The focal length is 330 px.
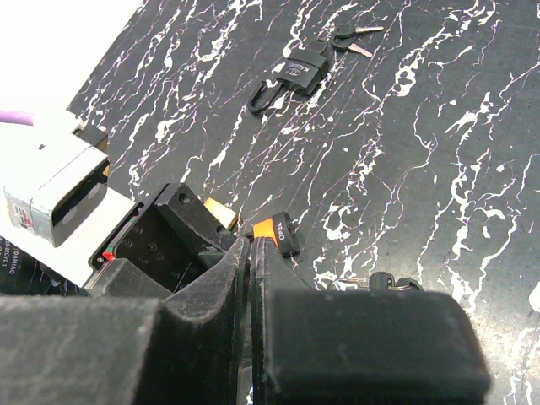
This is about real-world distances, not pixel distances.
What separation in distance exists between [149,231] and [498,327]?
0.291 meters

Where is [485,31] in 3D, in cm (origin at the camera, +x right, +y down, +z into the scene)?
(25.0, -20.2, 38.2)

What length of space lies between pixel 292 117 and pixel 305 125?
2.3 centimetres

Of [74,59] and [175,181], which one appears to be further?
[74,59]

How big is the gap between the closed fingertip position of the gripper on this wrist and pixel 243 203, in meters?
0.264

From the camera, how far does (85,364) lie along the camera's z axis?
0.097 feet

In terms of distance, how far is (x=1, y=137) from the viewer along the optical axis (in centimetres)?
15.2

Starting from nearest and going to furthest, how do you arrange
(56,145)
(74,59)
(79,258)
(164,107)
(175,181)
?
(56,145) < (79,258) < (175,181) < (164,107) < (74,59)

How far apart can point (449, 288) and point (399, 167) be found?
13.3cm

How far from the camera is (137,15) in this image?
25.85 inches

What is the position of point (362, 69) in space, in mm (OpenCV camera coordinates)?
(117, -174, 423)

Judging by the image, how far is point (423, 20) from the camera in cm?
41.7

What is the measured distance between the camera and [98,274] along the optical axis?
16.8cm

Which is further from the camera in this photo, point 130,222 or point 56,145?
point 130,222

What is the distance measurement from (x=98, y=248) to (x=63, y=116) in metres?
0.070

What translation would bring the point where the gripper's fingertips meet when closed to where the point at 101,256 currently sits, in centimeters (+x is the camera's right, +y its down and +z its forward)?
(-8.3, 1.1, 2.9)

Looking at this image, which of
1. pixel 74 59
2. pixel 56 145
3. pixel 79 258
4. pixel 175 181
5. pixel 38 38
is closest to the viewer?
pixel 56 145

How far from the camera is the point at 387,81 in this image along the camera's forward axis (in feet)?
1.322

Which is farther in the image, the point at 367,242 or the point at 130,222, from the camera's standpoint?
the point at 367,242

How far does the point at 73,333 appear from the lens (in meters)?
0.031

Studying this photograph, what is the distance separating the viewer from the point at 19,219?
6.25 inches

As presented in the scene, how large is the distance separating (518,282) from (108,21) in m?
0.780

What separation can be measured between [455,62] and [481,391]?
442mm

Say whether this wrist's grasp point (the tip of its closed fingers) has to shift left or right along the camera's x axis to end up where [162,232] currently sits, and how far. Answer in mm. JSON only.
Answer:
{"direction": "left", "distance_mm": 58}

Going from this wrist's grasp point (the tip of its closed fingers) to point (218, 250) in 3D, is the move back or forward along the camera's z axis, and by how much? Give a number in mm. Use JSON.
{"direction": "forward", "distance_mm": 60}

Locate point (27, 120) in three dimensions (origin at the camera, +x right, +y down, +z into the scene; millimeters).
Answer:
(-117, -41, 158)

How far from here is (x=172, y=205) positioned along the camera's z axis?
0.199 metres
